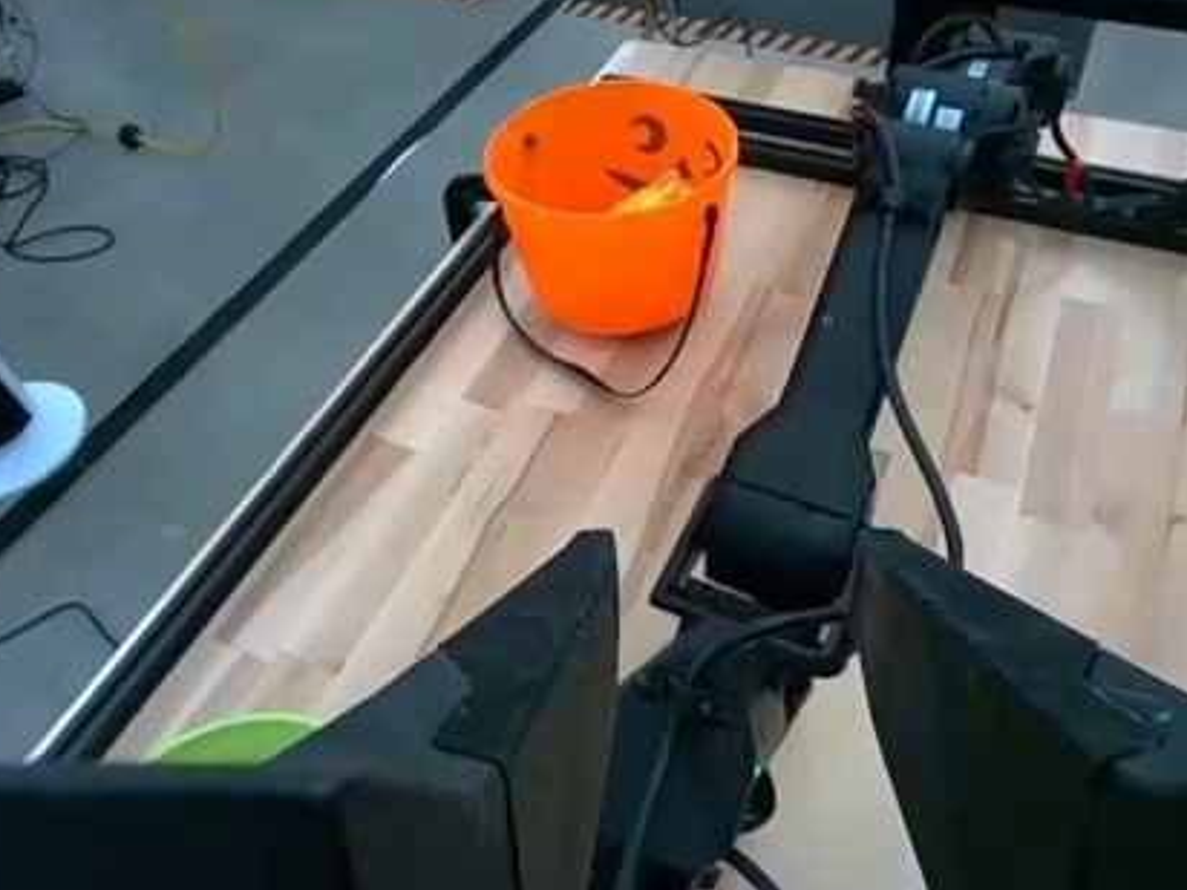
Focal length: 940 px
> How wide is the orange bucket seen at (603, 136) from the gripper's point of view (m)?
Around 0.15 meters, I'd say.
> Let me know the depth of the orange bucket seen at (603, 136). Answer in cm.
That's 75 centimeters.
